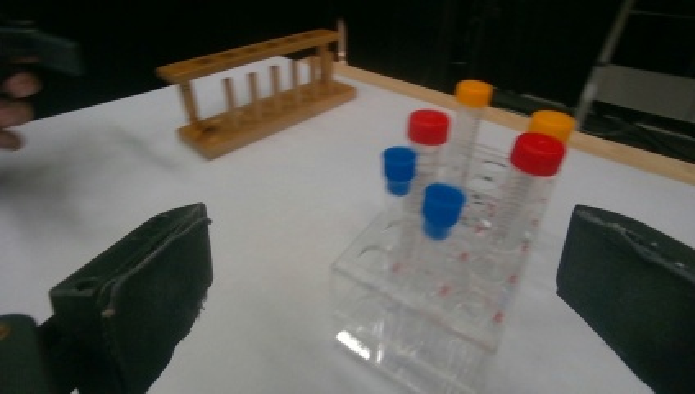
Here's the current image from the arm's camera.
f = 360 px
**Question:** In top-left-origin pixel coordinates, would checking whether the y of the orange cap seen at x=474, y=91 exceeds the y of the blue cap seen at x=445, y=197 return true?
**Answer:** no

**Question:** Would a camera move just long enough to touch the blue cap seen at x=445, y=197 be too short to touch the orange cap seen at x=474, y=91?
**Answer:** yes

